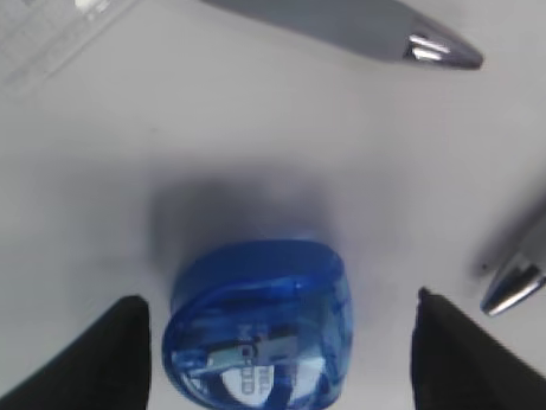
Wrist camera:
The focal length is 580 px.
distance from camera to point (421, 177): 12.5 cm
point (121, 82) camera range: 11.4 cm
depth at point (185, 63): 11.3 cm
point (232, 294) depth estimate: 11.6 cm
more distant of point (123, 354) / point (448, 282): Point (448, 282)
